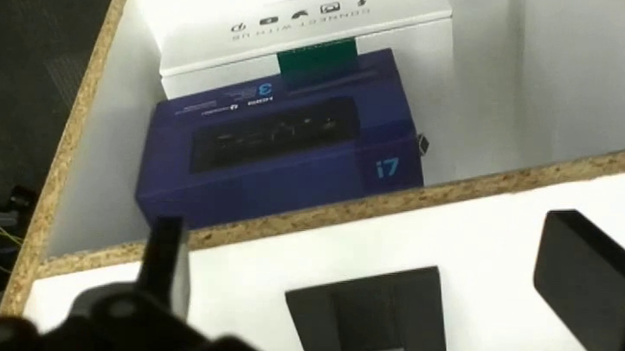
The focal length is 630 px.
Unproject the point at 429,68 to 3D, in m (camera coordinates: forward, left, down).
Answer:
(0.467, -0.083, -0.076)

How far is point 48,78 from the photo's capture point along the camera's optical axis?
54.43 inches

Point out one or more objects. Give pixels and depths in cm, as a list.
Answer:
- top shelf (494,258): 26.4 cm
- white box (306,24): 46.2 cm
- blue box (283,140): 39.8 cm

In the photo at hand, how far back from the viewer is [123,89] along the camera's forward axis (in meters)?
0.410

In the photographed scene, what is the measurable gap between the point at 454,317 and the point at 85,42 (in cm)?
123.4

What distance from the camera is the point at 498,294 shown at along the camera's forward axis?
278 mm

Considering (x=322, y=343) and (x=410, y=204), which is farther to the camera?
(x=322, y=343)

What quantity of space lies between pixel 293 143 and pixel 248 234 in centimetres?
14.9

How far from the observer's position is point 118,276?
0.256 metres

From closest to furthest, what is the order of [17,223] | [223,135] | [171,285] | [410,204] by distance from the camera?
[171,285]
[410,204]
[223,135]
[17,223]

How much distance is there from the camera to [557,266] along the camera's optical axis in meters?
0.147

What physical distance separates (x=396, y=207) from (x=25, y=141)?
1426 millimetres

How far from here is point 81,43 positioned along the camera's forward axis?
4.396ft

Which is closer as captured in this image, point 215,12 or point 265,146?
point 265,146

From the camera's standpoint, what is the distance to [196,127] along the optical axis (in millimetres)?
431

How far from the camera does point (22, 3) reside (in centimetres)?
128.3

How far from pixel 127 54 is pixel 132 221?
12.5 cm

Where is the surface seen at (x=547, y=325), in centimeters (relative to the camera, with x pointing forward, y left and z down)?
(29.5, -10.8, 6.9)
